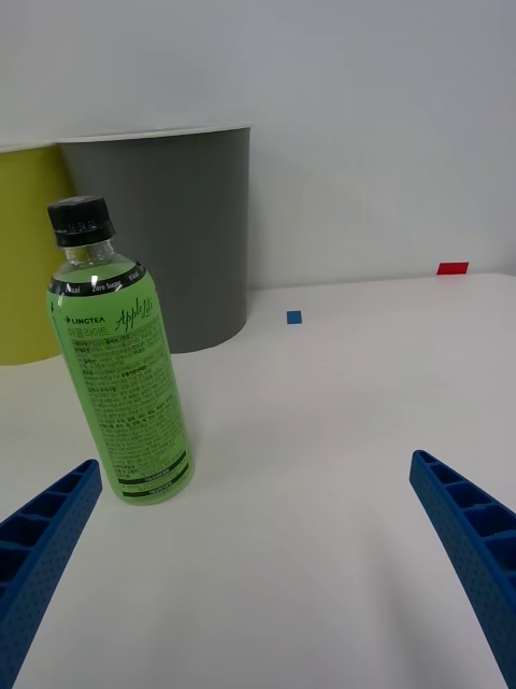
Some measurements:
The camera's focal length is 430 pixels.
depth to the bottle at (116,355) ... 9.4 inches.
estimated depth of pixel (255,130) ... 21.2 inches.
nearer item, pixel (311,643) vs pixel (447,113) ... Pixel (311,643).
pixel (95,172) camera distance ... 15.1 inches.
sensor-to-pixel (204,78) distance ... 20.0 inches.
pixel (241,374) camera range ... 17.5 inches.
pixel (324,585) distance to camera ... 9.4 inches.
est. distance the bottle at (116,355) to pixel (324,585) ... 6.9 inches.
